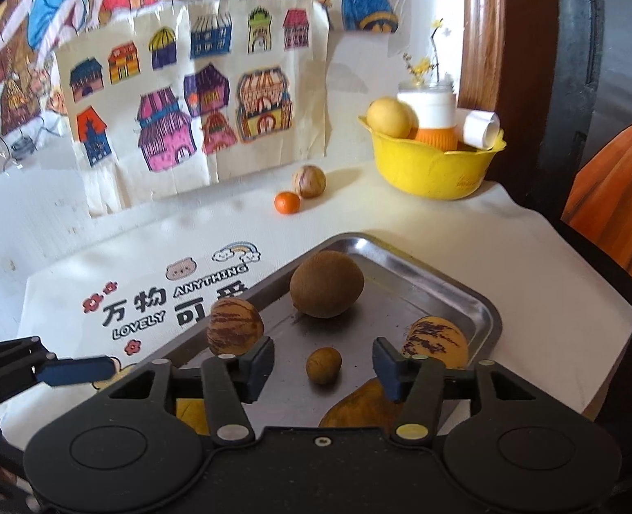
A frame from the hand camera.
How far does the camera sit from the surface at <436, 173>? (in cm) Roughly 36.2 centimeters.
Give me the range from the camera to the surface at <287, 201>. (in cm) Roughly 39.9 centimeters.
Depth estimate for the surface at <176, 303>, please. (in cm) Roughly 29.9 centimeters.
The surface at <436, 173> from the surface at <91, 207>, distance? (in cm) Roughly 46.8 centimeters.
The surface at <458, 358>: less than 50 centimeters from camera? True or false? True.
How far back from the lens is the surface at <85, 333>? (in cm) Roughly 26.5 centimeters.
